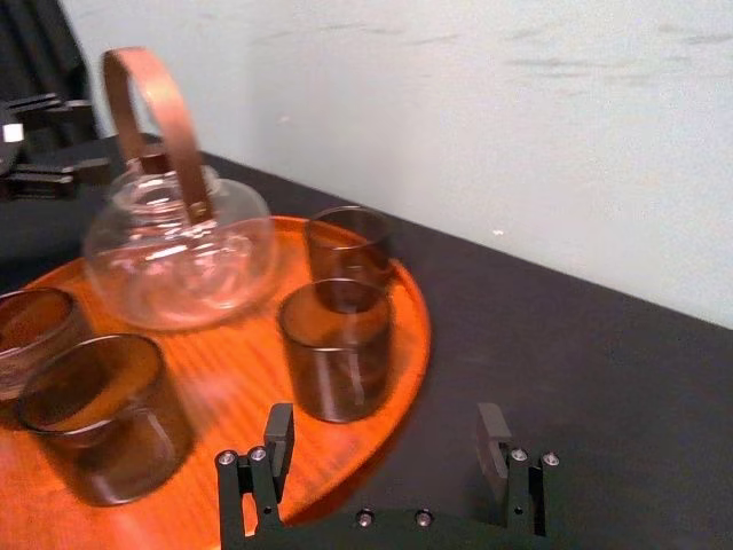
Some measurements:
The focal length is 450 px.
sensor-to-spot at pixel [420, 319] distance	0.325 metres.
closest to lens, the spot at pixel [644, 240] or the spot at pixel [410, 100]	The spot at pixel [644, 240].
distance from camera to the spot at pixel [541, 185]	0.383 metres.
range the spot at pixel [621, 300] to the spot at pixel [220, 207]	0.317 metres.
lens-to-spot at pixel [266, 46] distance	0.526 metres.
